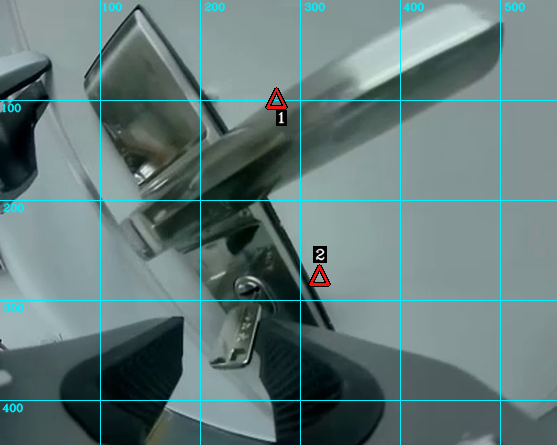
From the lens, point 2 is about 5.6 in away.
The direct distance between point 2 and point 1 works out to 4.4 in.
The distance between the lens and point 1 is 3.9 in.
